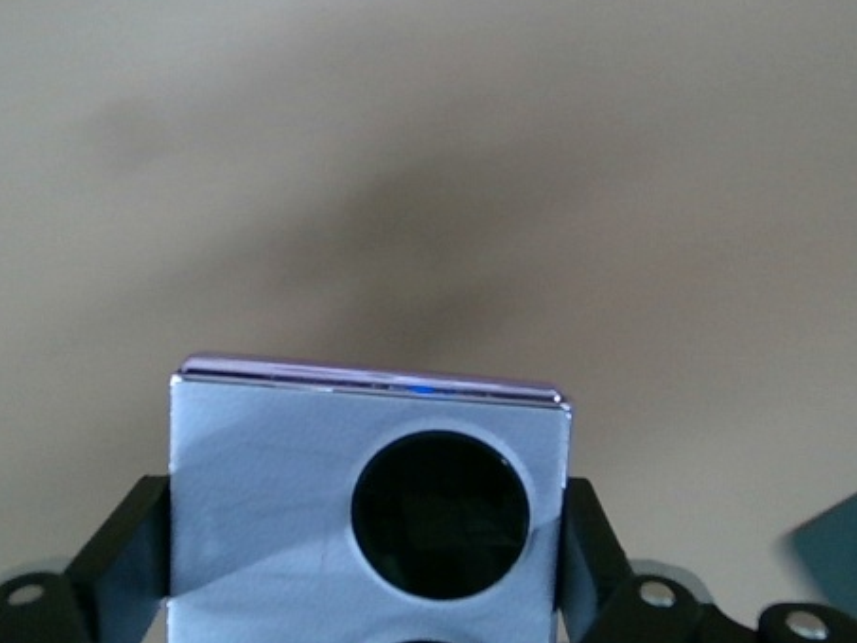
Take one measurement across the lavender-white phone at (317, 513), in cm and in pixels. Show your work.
True span ≈ 7.1 cm
Endpoints: (173, 512), (559, 515)
Span in pixels = √((559 - 173)² + (515 - 512)²) = 386 px
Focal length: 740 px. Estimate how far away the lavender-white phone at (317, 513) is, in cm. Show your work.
Distance from the camera = focal length · true span / span in pixels = 740 · 7.1 / 386 = 13.6 cm
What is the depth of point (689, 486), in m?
0.398
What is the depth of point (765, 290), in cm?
36.5
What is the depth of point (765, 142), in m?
0.341
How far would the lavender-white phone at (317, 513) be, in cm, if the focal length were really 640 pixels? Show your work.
Distance from the camera = focal length · true span / span in pixels = 640 · 7.1 / 386 = 11.8 cm
